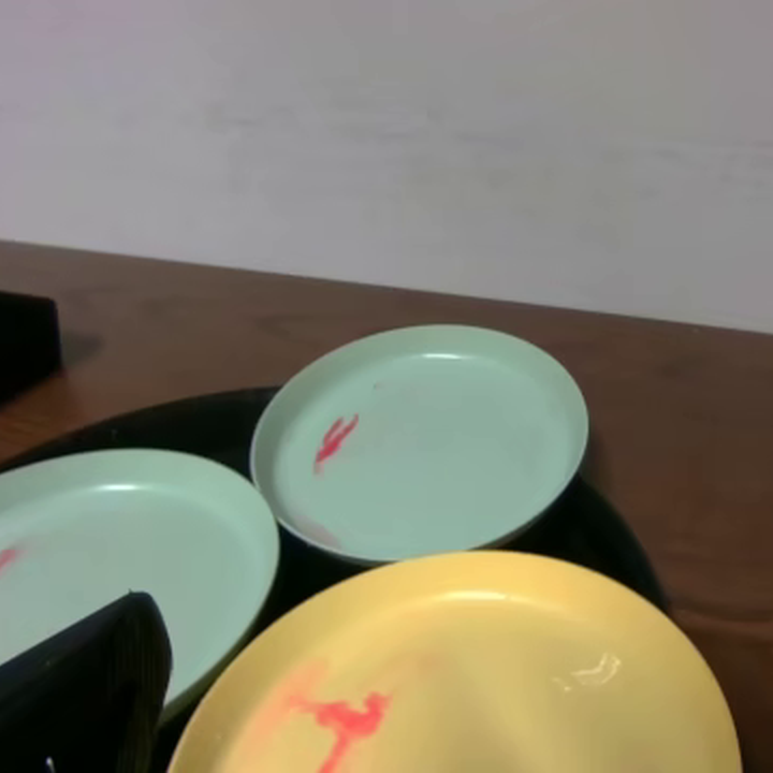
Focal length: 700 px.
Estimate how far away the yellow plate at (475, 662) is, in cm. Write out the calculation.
Actual size ≈ 17.3 cm
Edge pixels: (235, 662), (703, 662)
Size in pixels = 703 - 235 = 468 px
Depth = focal length * actual size / size in pixels = 700 * 17.3 / 468 = 25.9 cm
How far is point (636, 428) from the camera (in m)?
0.448
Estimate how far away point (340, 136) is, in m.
0.589
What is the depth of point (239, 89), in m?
0.590
